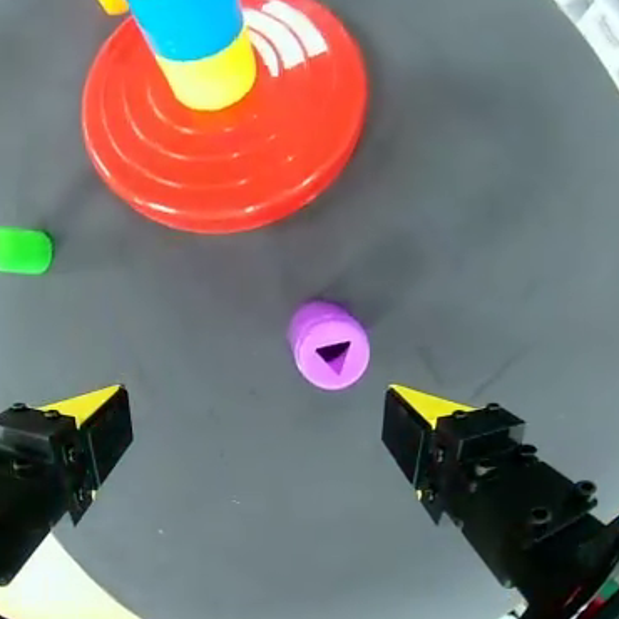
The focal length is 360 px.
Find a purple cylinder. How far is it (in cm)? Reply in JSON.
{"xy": [328, 338], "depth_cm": 13.6}
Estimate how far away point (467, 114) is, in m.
0.185
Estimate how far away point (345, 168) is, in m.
0.189
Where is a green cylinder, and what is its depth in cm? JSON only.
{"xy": [9, 250], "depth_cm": 16.1}
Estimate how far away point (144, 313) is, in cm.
19.5
